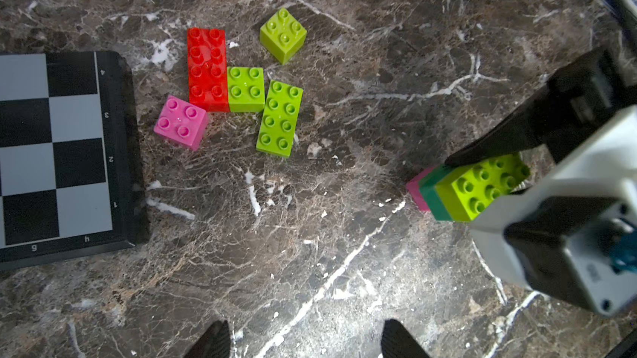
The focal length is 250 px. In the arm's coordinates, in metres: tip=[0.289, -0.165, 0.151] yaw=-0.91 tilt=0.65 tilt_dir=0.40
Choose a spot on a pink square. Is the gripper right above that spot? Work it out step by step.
Pink square: pixel (179, 121)
Spot straight below the gripper: (272, 272)
Offset right in the image: about -0.080 m
Offset up in the image: about 0.118 m
Image right, in the arm's axes = (cos(yaw), sin(yaw)) = (cos(-0.91), sin(-0.91)) = (0.614, -0.790)
Image up, in the arm's axes = (-sin(yaw), cos(yaw)) = (0.790, 0.614)
Move = offset right * image right + offset up * image up = -0.080 * (0.614, -0.790) + 0.118 * (0.790, 0.614) = (0.044, 0.136) m
New position = tip + move = (0.289, -0.165) + (0.044, 0.136) = (0.333, -0.029) m
Length of the move = sqrt(0.044^2 + 0.136^2) = 0.143 m
Lined up (within 0.02 m)? 0.143 >= 0.02, so no
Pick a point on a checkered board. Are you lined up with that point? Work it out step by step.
Checkered board: pixel (36, 152)
Spot straight below the gripper: (272, 272)
Offset right in the image: about -0.169 m
Offset up in the image: about 0.086 m
Image right, in the arm's axes = (cos(yaw), sin(yaw)) = (cos(-0.91), sin(-0.91)) = (0.614, -0.790)
Image up, in the arm's axes = (-sin(yaw), cos(yaw)) = (0.790, 0.614)
Move = offset right * image right + offset up * image up = -0.169 * (0.614, -0.790) + 0.086 * (0.790, 0.614) = (-0.036, 0.186) m
New position = tip + move = (0.289, -0.165) + (-0.036, 0.186) = (0.253, 0.021) m
Length of the move = sqrt((-0.036)^2 + 0.186^2) = 0.189 m
Lined up (within 0.02 m)? 0.189 >= 0.02, so no
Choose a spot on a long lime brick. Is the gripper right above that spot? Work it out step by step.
Long lime brick: pixel (278, 134)
Spot straight below the gripper: (272, 272)
Offset right in the image: about 0.003 m
Offset up in the image: about 0.117 m
Image right, in the arm's axes = (cos(yaw), sin(yaw)) = (cos(-0.91), sin(-0.91)) = (0.614, -0.790)
Image up, in the arm's axes = (-sin(yaw), cos(yaw)) = (0.790, 0.614)
Move = offset right * image right + offset up * image up = 0.003 * (0.614, -0.790) + 0.117 * (0.790, 0.614) = (0.094, 0.069) m
New position = tip + move = (0.289, -0.165) + (0.094, 0.069) = (0.383, -0.096) m
Length of the move = sqrt(0.094^2 + 0.069^2) = 0.117 m
Lined up (within 0.02 m)? 0.117 >= 0.02, so no
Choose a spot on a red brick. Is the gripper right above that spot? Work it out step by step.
Red brick: pixel (208, 69)
Spot straight below the gripper: (272, 272)
Offset right in the image: about -0.059 m
Offset up in the image: about 0.162 m
Image right, in the arm's axes = (cos(yaw), sin(yaw)) = (cos(-0.91), sin(-0.91)) = (0.614, -0.790)
Image up, in the arm's axes = (-sin(yaw), cos(yaw)) = (0.790, 0.614)
Move = offset right * image right + offset up * image up = -0.059 * (0.614, -0.790) + 0.162 * (0.790, 0.614) = (0.092, 0.146) m
New position = tip + move = (0.289, -0.165) + (0.092, 0.146) = (0.381, -0.019) m
Length of the move = sqrt(0.092^2 + 0.146^2) = 0.173 m
Lined up (within 0.02 m)? 0.173 >= 0.02, so no
